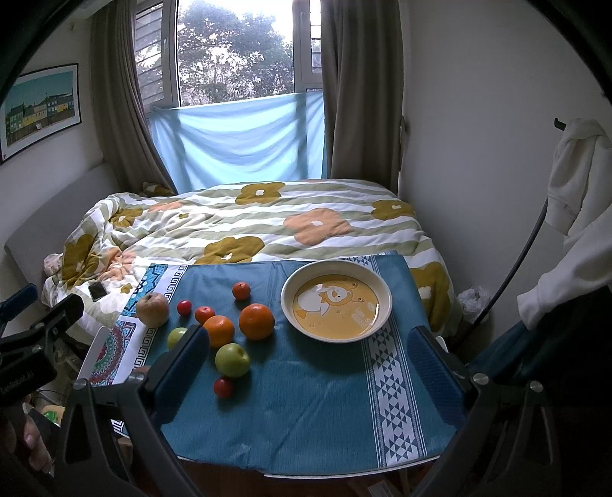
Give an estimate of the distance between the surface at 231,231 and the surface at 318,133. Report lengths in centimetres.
About 101 cm.
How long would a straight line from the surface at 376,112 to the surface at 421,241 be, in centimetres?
About 97 cm.
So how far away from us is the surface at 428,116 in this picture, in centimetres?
About 95 cm.
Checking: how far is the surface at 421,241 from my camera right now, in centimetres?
About 86 cm.
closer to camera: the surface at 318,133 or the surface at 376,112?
The surface at 376,112.
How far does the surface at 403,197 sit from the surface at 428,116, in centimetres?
About 60 cm.
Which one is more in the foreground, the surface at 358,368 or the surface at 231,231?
The surface at 358,368.
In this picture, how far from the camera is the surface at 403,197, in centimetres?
About 145 cm.
